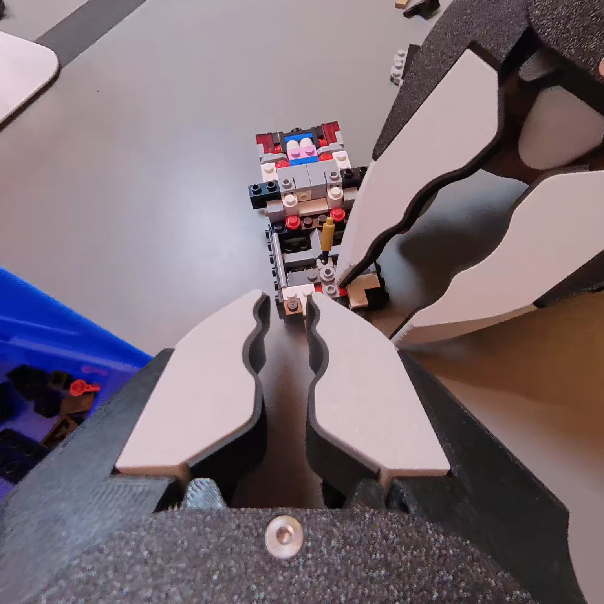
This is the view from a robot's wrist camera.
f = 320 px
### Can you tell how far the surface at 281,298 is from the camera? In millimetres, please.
Its depth is about 157 millimetres.

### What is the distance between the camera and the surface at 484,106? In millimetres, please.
Approximately 106 millimetres.

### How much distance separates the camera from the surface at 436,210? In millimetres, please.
Estimated at 190 millimetres.

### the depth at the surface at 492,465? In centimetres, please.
6.4 centimetres from the camera.

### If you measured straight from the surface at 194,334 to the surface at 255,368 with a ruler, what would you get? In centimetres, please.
Close to 2.2 centimetres.

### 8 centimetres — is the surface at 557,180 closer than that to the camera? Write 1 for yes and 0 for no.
0

